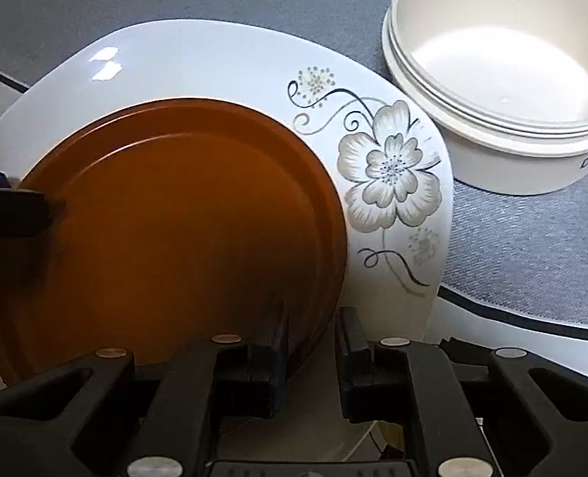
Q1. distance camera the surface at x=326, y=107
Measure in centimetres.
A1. 22.0 centimetres.

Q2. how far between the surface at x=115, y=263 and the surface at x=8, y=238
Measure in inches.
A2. 1.8 inches.

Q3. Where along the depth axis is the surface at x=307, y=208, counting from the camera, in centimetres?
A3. 18.1 centimetres.

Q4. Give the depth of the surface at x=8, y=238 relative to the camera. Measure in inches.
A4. 7.3 inches.

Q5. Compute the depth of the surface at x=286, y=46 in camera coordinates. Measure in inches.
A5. 8.9 inches.

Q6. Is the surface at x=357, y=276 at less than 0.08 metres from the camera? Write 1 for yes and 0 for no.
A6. 0

